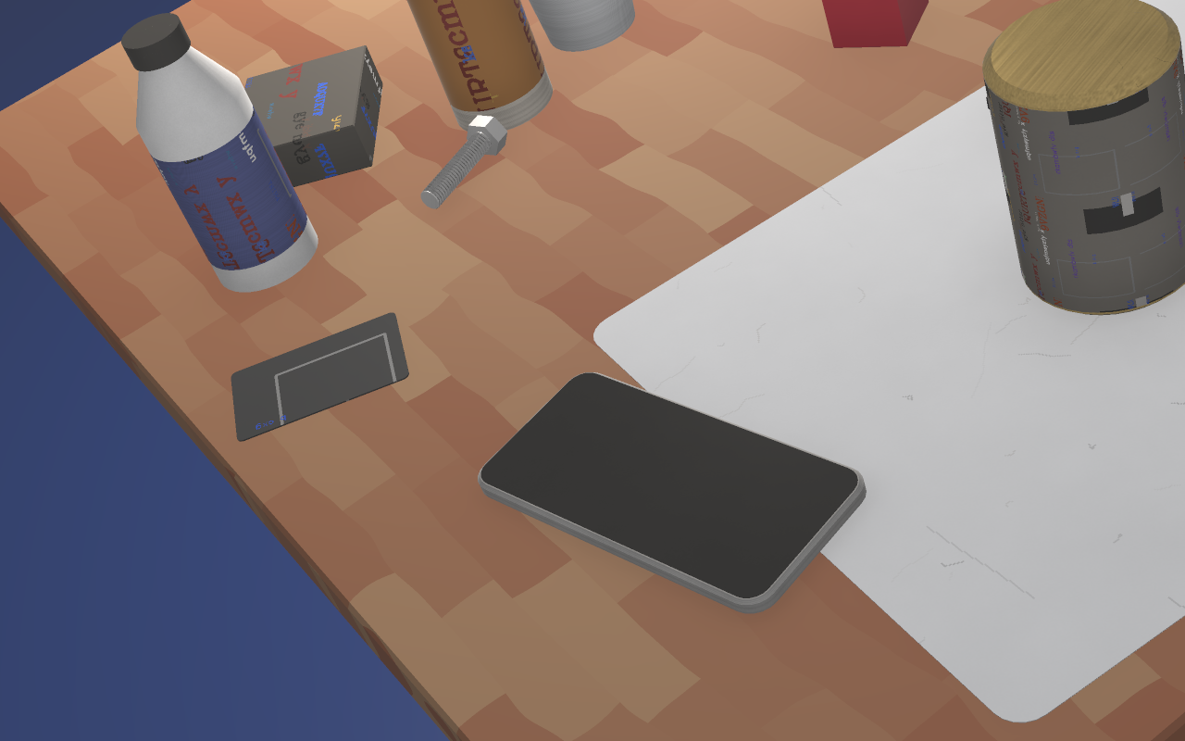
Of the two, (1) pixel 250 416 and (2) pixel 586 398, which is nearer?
(2) pixel 586 398

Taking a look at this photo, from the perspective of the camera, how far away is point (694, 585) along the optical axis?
706 millimetres

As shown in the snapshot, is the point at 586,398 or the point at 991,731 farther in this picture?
the point at 586,398

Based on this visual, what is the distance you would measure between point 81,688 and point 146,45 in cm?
104.4

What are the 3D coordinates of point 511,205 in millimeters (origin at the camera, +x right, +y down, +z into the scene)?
(-41, -84, 947)

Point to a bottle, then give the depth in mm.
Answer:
(217, 159), 907 mm

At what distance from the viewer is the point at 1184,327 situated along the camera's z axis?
2.424 feet

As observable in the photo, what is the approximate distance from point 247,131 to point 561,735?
0.378 metres

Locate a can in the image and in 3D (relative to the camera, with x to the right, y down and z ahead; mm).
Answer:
(1092, 151), at (188, -82, 700)

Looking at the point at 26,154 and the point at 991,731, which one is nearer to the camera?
the point at 991,731

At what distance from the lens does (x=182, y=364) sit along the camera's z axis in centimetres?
92.8

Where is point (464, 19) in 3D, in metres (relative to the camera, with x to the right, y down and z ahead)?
(-0.066, -0.180, 0.958)

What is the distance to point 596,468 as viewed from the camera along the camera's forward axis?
0.768 m

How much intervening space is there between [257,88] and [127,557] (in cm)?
95.5

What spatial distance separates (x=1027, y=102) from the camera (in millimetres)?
698

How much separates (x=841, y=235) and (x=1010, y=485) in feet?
0.601

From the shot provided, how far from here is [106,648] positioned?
180.7 centimetres

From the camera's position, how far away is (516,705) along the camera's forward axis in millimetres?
696

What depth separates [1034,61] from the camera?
2.332 ft
